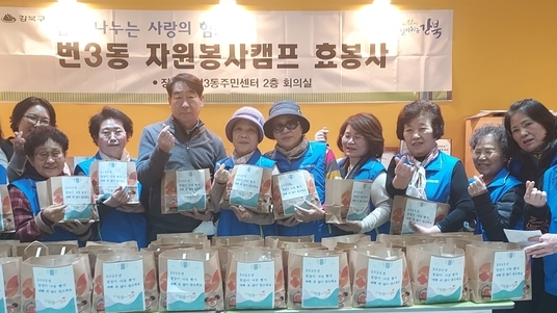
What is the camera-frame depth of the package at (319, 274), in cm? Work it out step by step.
Edges: (287, 278), (349, 278)
Physical span parallel to the image plane ≈ 25.9 cm
Apparent span = 349 - 287 = 62 px
Focal length ≈ 570 px
Distance = focal length · physical span / apparent span = 570 · 25.9 / 62 = 238.1 cm
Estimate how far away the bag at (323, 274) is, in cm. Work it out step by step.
Edges: (287, 278), (350, 278)
Physical span parallel to the image plane ≈ 26.2 cm
Apparent span = 350 - 287 = 63 px
Distance = focal length · physical span / apparent span = 570 · 26.2 / 63 = 237.0 cm
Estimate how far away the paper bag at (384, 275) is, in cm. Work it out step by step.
Edges: (381, 245), (381, 306)
Physical span parallel to the image plane ≈ 26.0 cm
Apparent span = 306 - 245 = 61 px
Distance = focal length · physical span / apparent span = 570 · 26.0 / 61 = 243.0 cm
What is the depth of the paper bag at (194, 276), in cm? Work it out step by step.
Edges: (158, 280), (222, 280)
Physical span parallel to the image plane ≈ 25.9 cm
Apparent span = 222 - 158 = 64 px
Distance = focal length · physical span / apparent span = 570 · 25.9 / 64 = 230.7 cm
